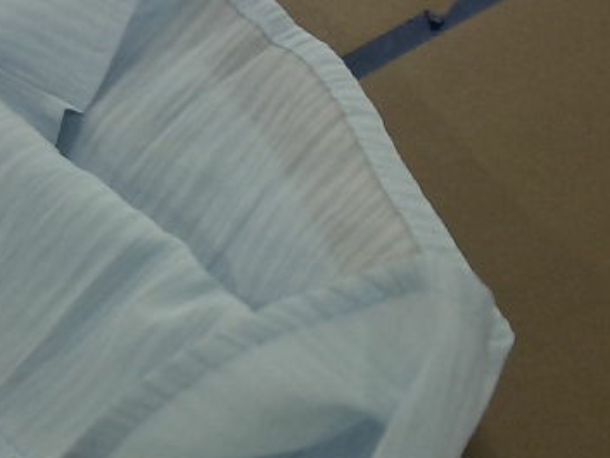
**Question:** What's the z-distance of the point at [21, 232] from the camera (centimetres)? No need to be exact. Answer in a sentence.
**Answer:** The camera sees the point at [21, 232] at a depth of 22 cm.

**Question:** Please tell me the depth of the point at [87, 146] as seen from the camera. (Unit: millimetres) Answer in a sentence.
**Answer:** The point at [87, 146] is at a depth of 249 mm.

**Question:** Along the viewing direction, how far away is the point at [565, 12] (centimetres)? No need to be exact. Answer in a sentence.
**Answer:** From the viewpoint of this photo, the point at [565, 12] is 25 cm away.

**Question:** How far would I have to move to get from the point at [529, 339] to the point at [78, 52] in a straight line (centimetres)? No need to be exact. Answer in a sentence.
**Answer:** Measured in 3D, the distance from the point at [529, 339] to the point at [78, 52] is 17 cm.

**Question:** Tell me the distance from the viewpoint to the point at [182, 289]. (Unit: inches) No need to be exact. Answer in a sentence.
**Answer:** The range from the camera to the point at [182, 289] is 8 in.

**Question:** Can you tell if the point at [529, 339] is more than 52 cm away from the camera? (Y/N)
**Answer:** N

